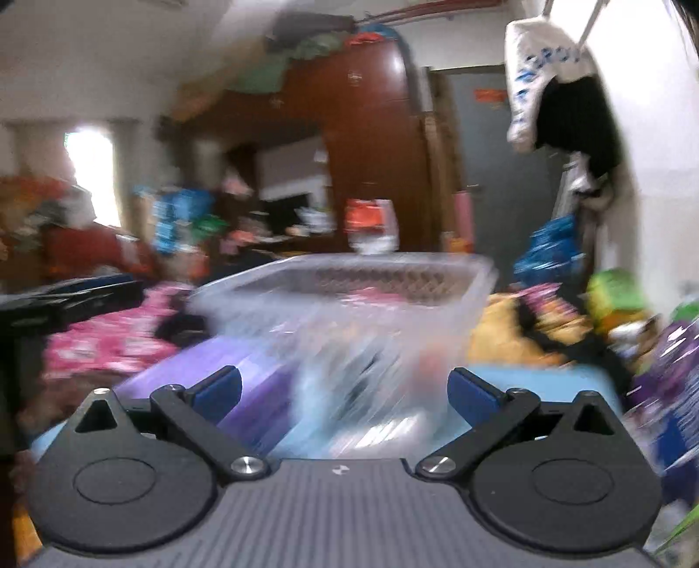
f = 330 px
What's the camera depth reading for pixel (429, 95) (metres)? 2.56
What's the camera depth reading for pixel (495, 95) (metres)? 2.14
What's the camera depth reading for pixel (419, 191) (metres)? 2.36
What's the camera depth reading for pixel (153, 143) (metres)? 3.31
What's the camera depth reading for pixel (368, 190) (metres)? 2.53
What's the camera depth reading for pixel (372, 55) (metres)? 2.15
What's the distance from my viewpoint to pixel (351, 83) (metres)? 2.30
